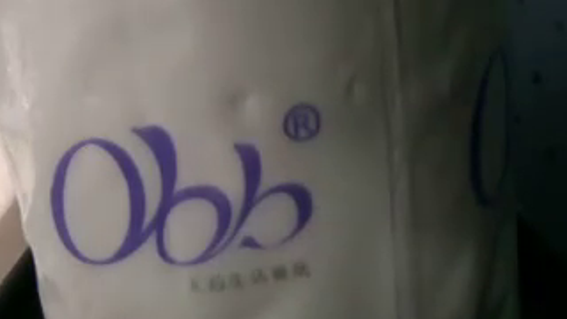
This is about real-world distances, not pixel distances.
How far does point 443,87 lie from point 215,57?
3.0cm

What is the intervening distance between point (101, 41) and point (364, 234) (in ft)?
0.127

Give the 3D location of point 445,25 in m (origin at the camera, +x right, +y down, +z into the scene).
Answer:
(0.020, -0.016, 0.075)

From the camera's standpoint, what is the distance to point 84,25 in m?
0.066

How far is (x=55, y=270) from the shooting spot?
0.072 metres

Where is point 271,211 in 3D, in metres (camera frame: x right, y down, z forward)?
(-0.001, 0.006, 0.070)

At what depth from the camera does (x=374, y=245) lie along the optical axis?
0.236ft

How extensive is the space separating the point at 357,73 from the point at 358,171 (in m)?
0.012

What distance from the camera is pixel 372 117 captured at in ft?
0.235

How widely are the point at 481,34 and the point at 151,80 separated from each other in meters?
0.043

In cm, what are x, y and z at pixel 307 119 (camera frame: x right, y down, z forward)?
(0.3, -0.5, 6.9)

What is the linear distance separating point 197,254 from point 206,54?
0.078 feet

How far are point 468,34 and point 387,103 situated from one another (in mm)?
15

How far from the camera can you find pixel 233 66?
0.066 m

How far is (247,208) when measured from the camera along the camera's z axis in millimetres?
70

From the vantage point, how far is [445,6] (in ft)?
0.245

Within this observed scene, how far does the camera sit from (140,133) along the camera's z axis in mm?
67

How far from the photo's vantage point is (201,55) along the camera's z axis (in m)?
0.065
